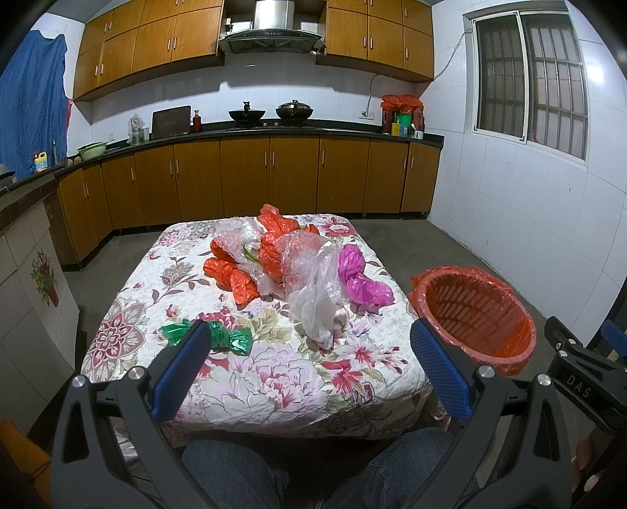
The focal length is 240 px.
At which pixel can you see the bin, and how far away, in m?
(474, 312), 0.484 m

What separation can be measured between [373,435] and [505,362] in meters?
0.24

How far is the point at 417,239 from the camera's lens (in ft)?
6.00

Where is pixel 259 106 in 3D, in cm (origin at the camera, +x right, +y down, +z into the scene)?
(-49.8, -140.8, 191.6)

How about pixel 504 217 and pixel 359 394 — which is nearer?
pixel 359 394

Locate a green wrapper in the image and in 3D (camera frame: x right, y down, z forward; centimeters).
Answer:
(227, 338), at (-11.1, 11.0, 29.0)

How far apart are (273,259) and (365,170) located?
1.73m

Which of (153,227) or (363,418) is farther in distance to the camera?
(153,227)

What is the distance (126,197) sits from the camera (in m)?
1.54

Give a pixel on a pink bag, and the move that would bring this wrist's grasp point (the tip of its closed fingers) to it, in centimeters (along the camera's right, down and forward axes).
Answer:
(362, 280), offset (7.8, 0.4, 23.9)

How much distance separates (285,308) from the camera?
0.38 m

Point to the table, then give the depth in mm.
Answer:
(274, 395), 243 mm

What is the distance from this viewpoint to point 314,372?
27.5 centimetres

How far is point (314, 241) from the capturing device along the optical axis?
0.42 m

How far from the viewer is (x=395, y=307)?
1.246ft

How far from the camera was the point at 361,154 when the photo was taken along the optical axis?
1801 millimetres

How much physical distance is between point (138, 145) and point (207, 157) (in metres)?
0.63

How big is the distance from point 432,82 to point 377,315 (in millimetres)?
2520

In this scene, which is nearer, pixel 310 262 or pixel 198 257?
pixel 310 262

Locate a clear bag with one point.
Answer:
[317, 302]

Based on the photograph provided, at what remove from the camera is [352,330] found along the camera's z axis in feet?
1.11

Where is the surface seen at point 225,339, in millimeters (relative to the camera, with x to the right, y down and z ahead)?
(-113, 109, 287)

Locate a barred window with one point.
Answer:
(529, 74)
